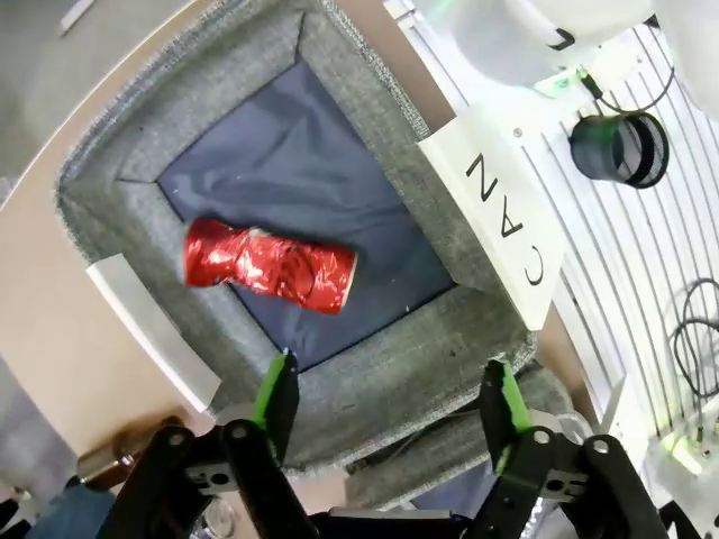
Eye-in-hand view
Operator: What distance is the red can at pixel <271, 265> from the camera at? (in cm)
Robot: Measured from the camera, the red can at pixel <271, 265> is 28.2 centimeters away.
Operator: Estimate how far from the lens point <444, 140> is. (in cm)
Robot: The distance between the lens and point <444, 140> is 20.3 centimeters.
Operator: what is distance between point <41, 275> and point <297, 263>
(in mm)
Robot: The vector from point <41, 275> to point <297, 263> has a length of 310 millimeters.
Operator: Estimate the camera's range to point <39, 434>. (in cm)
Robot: Relative to the camera, point <39, 434> sits at a depth of 158.4 centimeters.
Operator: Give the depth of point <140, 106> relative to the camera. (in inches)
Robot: The range from the camera to point <140, 106> is 9.2 inches.
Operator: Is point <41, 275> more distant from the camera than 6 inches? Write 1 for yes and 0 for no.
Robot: 1
